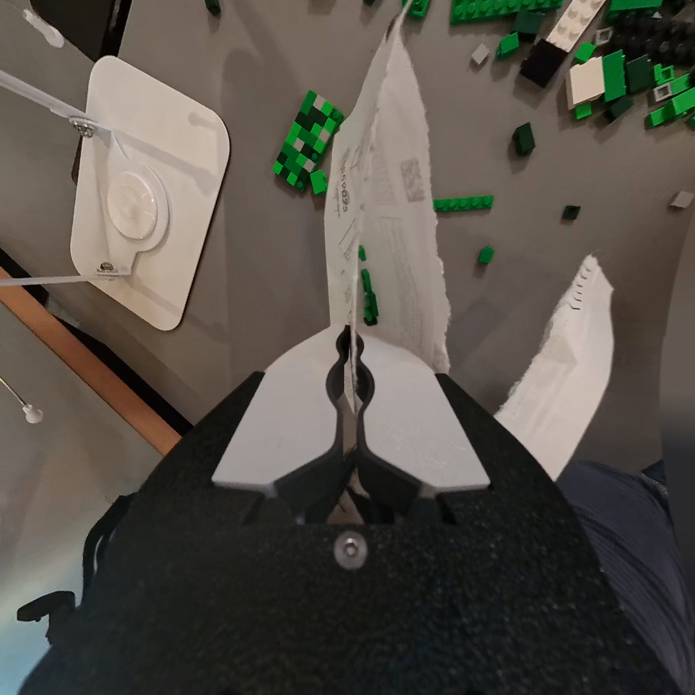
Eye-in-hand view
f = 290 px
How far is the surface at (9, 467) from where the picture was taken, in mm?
The distance from the camera to the surface at (9, 467) is 444 mm.
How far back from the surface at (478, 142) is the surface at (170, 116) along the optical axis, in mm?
The surface at (170, 116) is farther from the camera than the surface at (478, 142) by 59 mm.
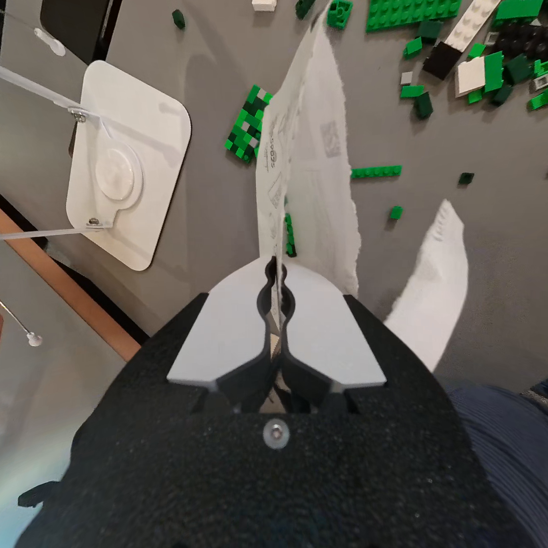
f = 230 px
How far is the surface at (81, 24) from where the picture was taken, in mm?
The distance from the camera to the surface at (81, 24) is 275 mm.
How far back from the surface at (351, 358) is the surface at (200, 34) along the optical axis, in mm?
The surface at (200, 34) is farther from the camera than the surface at (351, 358) by 167 mm.
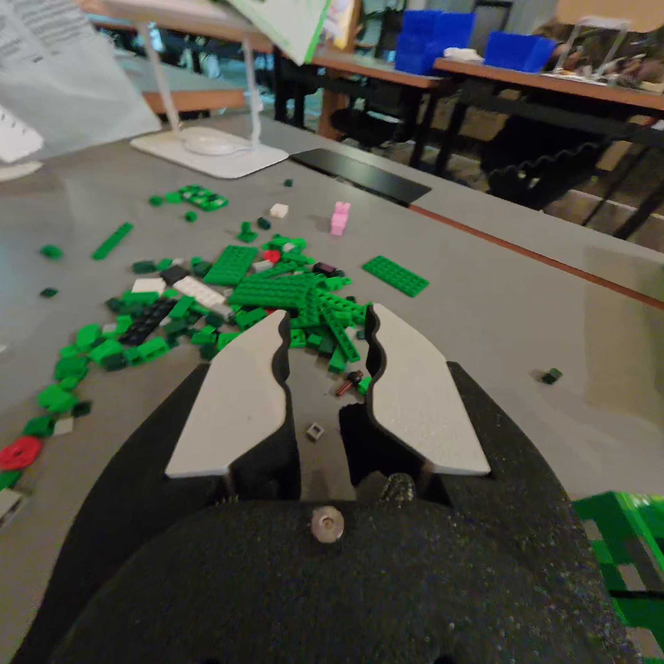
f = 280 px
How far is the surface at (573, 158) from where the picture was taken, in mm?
The distance from the camera to the surface at (573, 158) is 1343 mm.
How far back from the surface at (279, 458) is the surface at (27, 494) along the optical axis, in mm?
The surface at (27, 494) is farther from the camera than the surface at (279, 458) by 64 mm.
